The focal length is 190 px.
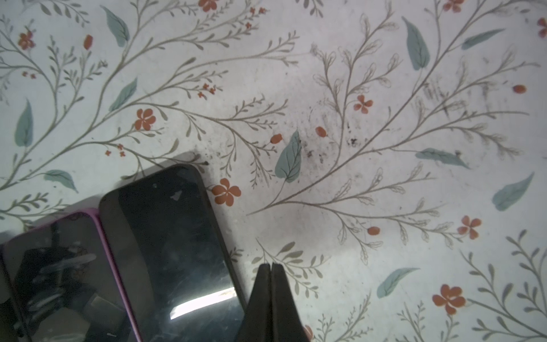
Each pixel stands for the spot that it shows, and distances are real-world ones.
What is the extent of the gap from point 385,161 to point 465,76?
0.07 metres

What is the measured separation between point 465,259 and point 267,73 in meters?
0.17

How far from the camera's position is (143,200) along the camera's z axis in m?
0.12

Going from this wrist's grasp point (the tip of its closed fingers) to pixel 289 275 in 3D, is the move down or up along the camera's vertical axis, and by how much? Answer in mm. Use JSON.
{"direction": "down", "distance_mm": 19}

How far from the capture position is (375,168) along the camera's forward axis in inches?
5.06

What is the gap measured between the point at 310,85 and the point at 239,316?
0.15m

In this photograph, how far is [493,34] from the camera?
126 millimetres

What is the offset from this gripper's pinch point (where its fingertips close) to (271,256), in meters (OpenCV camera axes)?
(0.001, 0.008, 0.036)

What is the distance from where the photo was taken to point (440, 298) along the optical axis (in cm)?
12.6

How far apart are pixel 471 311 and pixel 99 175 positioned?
0.878ft

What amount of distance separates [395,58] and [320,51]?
0.166 ft

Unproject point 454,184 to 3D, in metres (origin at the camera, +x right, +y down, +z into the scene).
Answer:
(0.121, 0.011, 0.126)

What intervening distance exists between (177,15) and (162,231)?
5.52 inches

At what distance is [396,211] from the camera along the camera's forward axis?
0.13 meters

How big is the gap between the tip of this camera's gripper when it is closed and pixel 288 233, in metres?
0.04

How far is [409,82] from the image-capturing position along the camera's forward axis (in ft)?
0.42

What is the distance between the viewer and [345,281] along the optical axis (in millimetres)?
128

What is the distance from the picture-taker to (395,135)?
0.421ft

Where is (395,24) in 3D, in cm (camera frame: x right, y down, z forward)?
(8.4, -8.9, 12.9)

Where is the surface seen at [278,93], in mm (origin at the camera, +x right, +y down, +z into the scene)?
(4, -47, 132)

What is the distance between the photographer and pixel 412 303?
0.415 ft

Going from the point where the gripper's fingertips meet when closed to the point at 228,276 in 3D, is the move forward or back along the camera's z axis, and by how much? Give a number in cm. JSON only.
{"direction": "forward", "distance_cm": 2.8}
